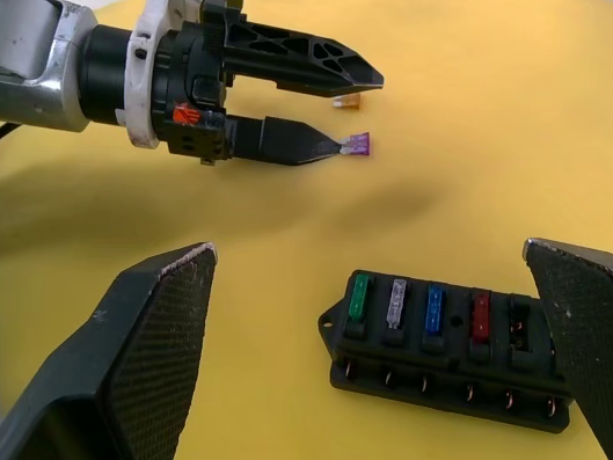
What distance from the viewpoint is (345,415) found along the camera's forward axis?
18.4cm

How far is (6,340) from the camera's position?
227 mm

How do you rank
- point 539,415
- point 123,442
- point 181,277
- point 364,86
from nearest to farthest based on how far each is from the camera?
point 123,442
point 181,277
point 539,415
point 364,86

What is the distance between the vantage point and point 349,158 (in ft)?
0.909

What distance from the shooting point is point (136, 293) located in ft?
0.238

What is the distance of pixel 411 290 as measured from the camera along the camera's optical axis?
0.630 ft

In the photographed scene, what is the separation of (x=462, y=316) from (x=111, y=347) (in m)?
0.150

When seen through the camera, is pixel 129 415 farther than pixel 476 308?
No

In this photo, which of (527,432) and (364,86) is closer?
(527,432)

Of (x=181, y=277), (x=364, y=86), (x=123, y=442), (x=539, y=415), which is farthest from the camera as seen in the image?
(x=364, y=86)

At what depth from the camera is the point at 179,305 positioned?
0.083 metres

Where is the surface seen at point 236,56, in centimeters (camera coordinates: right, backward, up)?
(-3.2, -21.2, 8.0)

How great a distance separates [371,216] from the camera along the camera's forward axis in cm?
24.6

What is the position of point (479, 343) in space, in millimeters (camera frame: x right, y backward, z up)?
(66, -171, -43)

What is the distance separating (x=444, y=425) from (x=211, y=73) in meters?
0.183

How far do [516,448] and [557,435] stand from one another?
1.7 cm

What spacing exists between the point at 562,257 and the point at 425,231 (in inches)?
5.85

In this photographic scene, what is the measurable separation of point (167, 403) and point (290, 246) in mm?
162

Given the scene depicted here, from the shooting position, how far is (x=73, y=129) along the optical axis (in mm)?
239

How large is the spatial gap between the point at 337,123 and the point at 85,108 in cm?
14.8

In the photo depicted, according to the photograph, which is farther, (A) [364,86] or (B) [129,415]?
(A) [364,86]

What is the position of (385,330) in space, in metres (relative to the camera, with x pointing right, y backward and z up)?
(0.031, -0.178, -0.039)

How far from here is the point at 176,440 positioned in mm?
81
